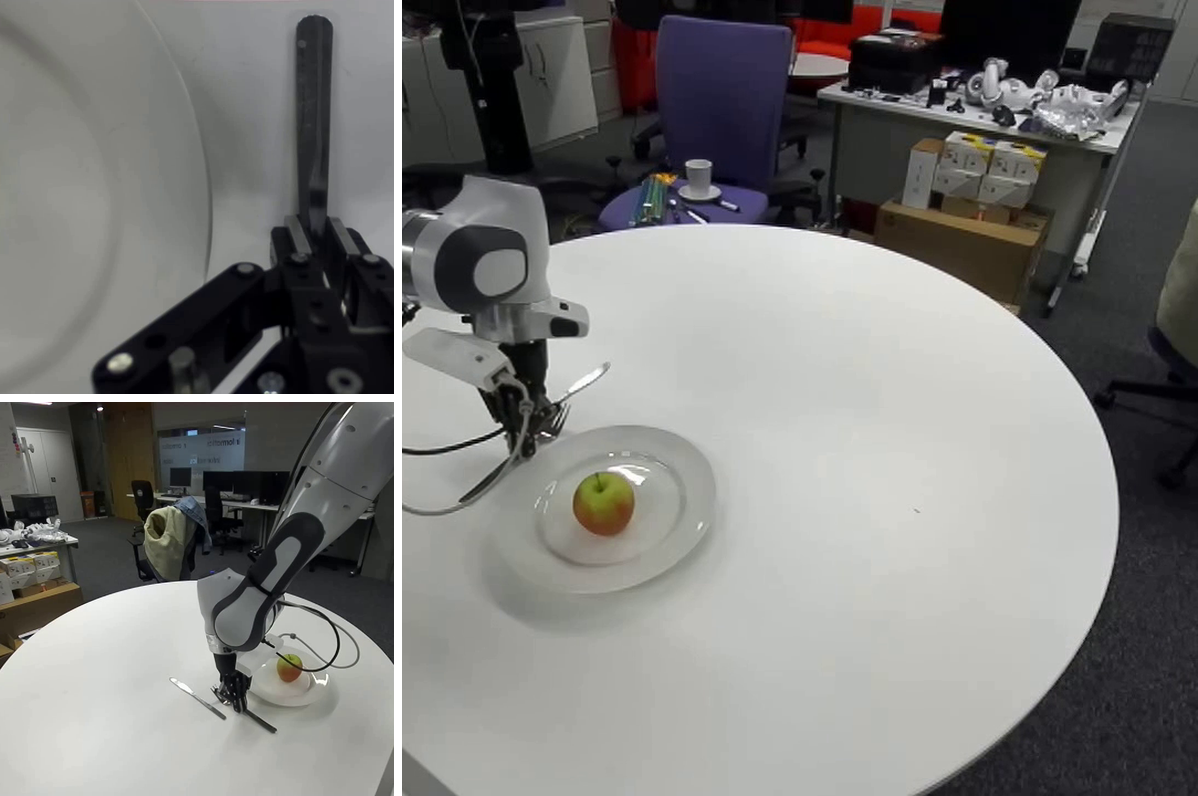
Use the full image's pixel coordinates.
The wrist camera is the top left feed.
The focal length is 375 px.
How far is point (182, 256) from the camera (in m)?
0.150
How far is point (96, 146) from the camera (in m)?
0.161
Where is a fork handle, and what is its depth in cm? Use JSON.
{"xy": [315, 110], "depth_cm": 15.7}
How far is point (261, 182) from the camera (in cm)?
16.7
